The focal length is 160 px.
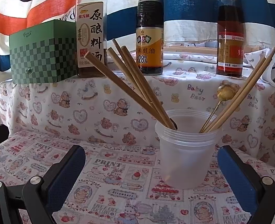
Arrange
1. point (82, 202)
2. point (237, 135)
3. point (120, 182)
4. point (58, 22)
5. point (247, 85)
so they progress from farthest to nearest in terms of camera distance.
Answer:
point (237, 135) > point (58, 22) > point (120, 182) > point (82, 202) > point (247, 85)

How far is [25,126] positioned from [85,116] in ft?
0.742

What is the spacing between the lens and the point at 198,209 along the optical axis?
17.7 cm

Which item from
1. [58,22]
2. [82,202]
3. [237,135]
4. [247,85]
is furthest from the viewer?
[237,135]

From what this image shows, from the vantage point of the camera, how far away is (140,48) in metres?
0.307

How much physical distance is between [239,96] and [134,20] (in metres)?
0.280

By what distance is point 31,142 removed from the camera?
1.119ft

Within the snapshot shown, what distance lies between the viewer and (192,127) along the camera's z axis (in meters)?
0.257

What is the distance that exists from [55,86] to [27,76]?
8.3 centimetres

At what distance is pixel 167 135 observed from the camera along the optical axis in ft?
0.641

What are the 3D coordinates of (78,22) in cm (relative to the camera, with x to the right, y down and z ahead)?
(-12.8, -18.2, 27.8)

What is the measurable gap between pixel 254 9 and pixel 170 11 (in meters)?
0.188

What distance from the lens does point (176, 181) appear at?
218 mm

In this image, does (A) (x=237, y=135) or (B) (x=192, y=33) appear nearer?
(B) (x=192, y=33)

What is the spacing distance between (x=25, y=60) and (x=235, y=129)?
499 mm

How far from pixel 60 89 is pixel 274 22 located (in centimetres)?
51.9

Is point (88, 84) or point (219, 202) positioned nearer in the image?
point (219, 202)

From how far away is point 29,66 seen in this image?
298mm

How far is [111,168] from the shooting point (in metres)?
0.275

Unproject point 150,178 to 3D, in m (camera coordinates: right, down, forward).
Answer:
(0.020, 0.111, 0.249)

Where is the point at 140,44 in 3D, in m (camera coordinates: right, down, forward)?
(0.004, -0.136, 0.303)

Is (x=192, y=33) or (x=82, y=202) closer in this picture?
(x=82, y=202)

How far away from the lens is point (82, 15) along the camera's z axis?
27.3cm
